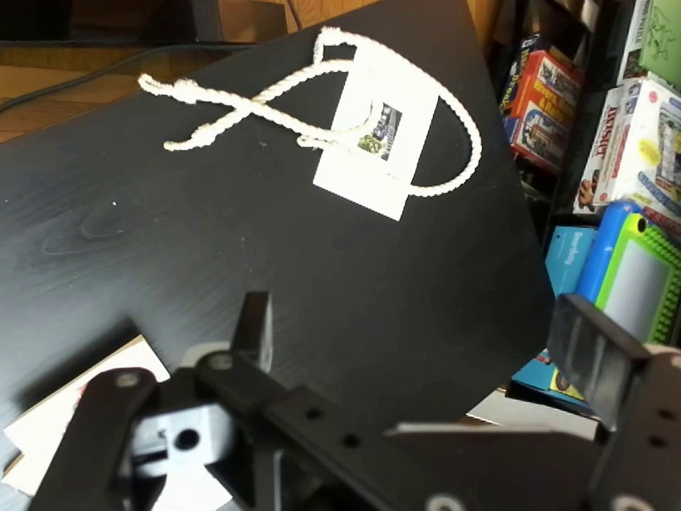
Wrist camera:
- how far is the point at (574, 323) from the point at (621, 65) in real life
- About 43.8 in, straight-line.
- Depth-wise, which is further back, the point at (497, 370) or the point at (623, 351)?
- The point at (497, 370) is farther.
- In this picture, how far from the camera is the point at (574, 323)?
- About 5.9 in from the camera.
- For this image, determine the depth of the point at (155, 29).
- Its depth is about 31.0 in.
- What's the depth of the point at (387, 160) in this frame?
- It's roughly 25.3 in from the lens.
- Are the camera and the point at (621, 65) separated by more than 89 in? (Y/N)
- N
